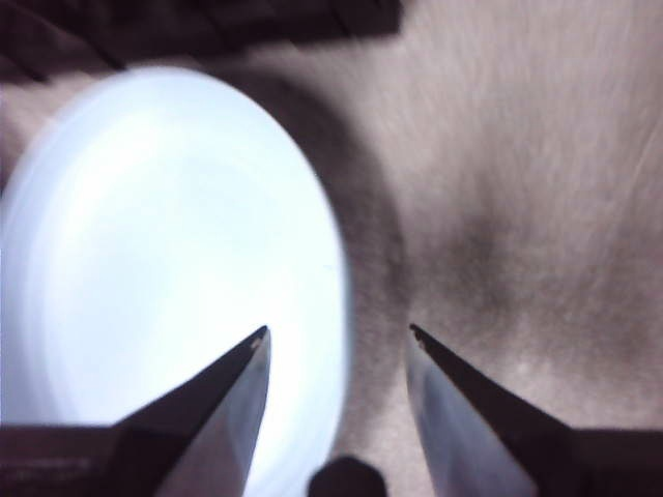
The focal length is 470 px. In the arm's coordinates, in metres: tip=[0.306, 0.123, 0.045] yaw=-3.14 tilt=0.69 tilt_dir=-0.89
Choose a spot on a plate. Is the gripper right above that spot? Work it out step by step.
Plate: at (169, 225)
Where the gripper would land: (388, 333)
Offset right in the picture ~ -0.106 m
Offset up in the picture ~ 0.046 m
Picture right, in the arm's axes = (cos(yaw), sin(yaw)) = (cos(-3.14), sin(-3.14)) = (-1.000, -0.002)
Picture up, in the arm's axes = (-sin(yaw), cos(yaw)) = (0.002, -1.000)
Move = offset right * picture right + offset up * picture up = -0.106 * (-1.000, -0.002) + 0.046 * (0.002, -1.000) = (0.106, -0.046) m
Goal = tip + move = (0.306, 0.123) + (0.106, -0.046) = (0.412, 0.077) m
Length of the move = sqrt(0.106**2 + (-0.046)**2) = 0.116 m
Lined up (within 0.02 m)? 0.116 >= 0.02, so no
